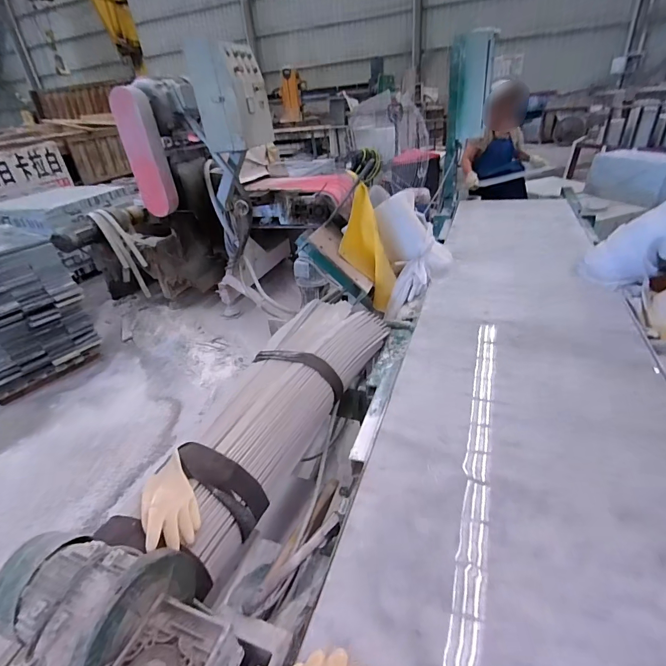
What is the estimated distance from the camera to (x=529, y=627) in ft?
1.660

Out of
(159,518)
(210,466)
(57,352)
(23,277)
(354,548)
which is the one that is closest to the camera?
(354,548)

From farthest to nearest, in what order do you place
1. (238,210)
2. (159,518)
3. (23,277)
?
(238,210) > (23,277) > (159,518)

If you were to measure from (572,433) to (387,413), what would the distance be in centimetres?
38.6

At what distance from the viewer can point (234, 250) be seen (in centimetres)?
282.2

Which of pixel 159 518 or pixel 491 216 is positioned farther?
pixel 491 216

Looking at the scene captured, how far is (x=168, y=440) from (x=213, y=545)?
50.86 inches

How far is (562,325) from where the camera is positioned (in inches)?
46.09

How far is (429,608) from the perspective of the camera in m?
0.555

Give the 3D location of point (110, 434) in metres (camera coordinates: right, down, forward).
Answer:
(-1.186, 0.540, 2.067)

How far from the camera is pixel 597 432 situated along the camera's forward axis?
798mm

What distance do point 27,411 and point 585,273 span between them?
288.3 cm

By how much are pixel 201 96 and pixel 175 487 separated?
83.84 inches

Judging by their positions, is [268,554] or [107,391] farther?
[107,391]

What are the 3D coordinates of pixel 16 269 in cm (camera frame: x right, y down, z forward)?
(-166.2, -33.4, 204.6)

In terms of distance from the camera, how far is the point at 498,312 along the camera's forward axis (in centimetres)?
126.5

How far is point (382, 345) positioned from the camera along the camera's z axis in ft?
4.202

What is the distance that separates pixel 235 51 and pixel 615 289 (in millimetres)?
2184

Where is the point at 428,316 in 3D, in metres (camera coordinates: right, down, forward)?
(0.318, -0.056, 1.277)

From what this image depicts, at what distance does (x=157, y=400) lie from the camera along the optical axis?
225.7 cm

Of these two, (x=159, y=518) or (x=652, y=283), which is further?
(x=652, y=283)

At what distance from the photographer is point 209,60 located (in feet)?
6.466

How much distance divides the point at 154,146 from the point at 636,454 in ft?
8.672
